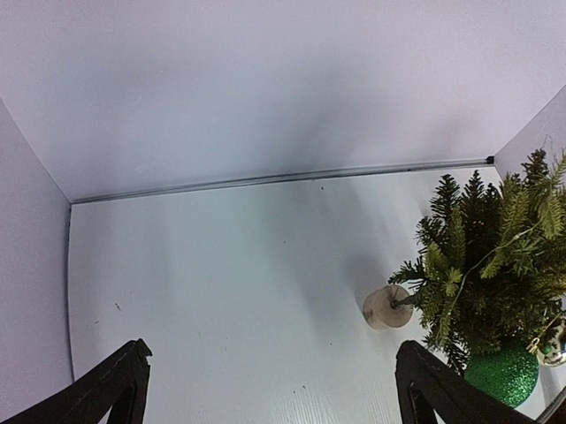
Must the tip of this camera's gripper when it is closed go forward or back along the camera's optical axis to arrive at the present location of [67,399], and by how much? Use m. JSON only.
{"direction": "back", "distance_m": 0.041}

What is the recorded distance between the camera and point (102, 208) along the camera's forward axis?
48.7 cm

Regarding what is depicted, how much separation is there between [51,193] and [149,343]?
0.964ft

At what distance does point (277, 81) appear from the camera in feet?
1.280

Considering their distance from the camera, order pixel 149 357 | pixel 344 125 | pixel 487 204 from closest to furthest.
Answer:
pixel 487 204 → pixel 149 357 → pixel 344 125

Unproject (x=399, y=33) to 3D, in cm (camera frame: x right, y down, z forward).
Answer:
(17.4, -24.3, 34.7)

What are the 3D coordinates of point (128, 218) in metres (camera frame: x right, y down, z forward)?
(-0.258, 0.020, 0.490)

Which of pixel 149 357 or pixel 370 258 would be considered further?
pixel 370 258

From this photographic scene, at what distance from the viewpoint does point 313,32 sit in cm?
32.9

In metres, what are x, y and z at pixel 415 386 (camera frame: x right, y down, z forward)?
(0.045, 0.058, 0.078)

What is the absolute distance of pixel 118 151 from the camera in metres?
0.422

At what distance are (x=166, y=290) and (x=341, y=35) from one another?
0.452 meters

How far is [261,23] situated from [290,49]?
5.8 cm

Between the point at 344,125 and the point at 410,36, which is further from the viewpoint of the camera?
the point at 344,125

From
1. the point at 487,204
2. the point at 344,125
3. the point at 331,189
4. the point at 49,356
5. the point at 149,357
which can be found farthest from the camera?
the point at 331,189

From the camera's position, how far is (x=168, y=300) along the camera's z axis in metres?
0.439

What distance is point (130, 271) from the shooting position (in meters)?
0.448

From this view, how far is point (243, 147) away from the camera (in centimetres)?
50.0

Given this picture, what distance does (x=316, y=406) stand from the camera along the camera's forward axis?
1.302ft

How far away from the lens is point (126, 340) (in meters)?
0.394

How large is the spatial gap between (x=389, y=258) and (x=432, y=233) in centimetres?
30.4

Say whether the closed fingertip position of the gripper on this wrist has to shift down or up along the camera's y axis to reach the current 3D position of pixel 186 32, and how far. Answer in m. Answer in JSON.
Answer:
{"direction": "up", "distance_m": 0.249}

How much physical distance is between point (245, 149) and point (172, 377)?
15.27 inches

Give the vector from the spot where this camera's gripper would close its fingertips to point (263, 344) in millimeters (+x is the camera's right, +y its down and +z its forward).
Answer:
(-17, 161, 341)

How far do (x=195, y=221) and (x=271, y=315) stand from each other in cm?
20.7

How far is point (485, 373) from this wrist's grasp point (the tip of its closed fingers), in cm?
22.8
